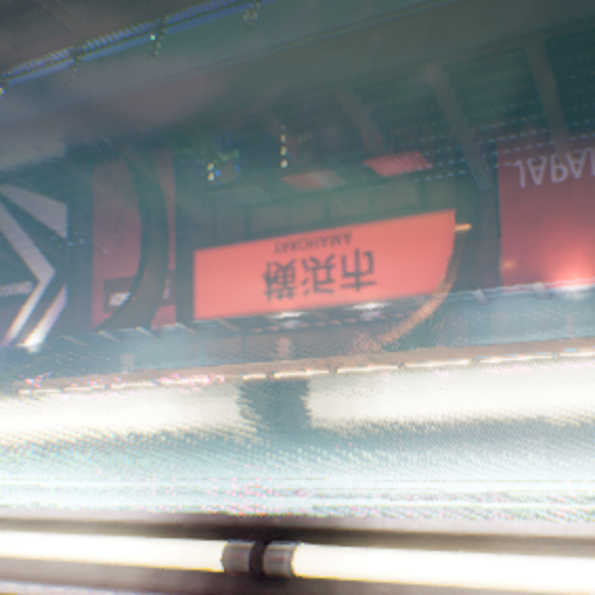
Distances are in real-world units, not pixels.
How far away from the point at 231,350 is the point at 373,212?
965 centimetres

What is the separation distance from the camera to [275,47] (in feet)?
44.9

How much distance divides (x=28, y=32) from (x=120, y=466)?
3770cm

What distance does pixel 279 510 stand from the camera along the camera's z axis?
38555 millimetres

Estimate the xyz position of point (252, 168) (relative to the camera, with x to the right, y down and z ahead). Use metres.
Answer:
(-0.84, -2.78, 15.68)

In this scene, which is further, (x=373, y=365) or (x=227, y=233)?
(x=373, y=365)

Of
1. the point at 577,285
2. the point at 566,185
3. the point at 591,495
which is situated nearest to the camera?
the point at 566,185

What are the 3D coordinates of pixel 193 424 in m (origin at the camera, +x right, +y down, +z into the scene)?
(-6.59, 8.77, 46.77)

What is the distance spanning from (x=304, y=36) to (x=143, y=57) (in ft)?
14.0

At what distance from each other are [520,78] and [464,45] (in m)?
1.38

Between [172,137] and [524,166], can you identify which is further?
[172,137]

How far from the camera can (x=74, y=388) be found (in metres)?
28.2

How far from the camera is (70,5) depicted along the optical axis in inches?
485

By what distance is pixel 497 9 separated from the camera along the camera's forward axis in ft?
36.3

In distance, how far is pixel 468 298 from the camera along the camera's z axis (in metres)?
19.1

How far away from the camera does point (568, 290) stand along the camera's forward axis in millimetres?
17544

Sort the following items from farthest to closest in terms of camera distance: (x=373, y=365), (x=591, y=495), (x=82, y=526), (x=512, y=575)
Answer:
(x=591, y=495), (x=373, y=365), (x=82, y=526), (x=512, y=575)

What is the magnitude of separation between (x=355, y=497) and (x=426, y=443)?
4.98 meters

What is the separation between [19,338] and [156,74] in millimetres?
11666

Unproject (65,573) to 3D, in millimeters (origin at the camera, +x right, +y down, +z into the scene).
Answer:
(-718, 893, 2245)

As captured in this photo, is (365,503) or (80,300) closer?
(80,300)

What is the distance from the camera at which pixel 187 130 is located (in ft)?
47.4

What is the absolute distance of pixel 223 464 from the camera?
137ft
